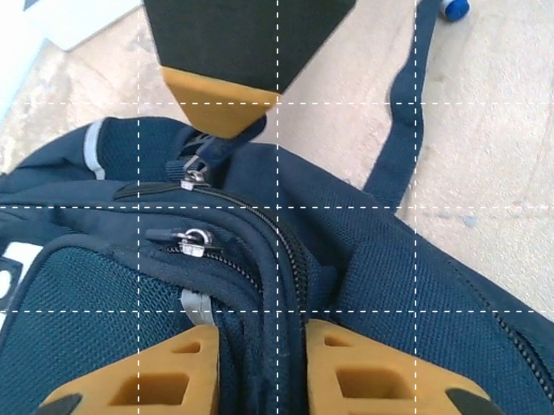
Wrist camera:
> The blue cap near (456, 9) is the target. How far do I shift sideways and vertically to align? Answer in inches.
right by 4.7; up by 2.4
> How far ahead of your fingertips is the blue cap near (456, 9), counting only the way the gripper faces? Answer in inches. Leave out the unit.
8.1
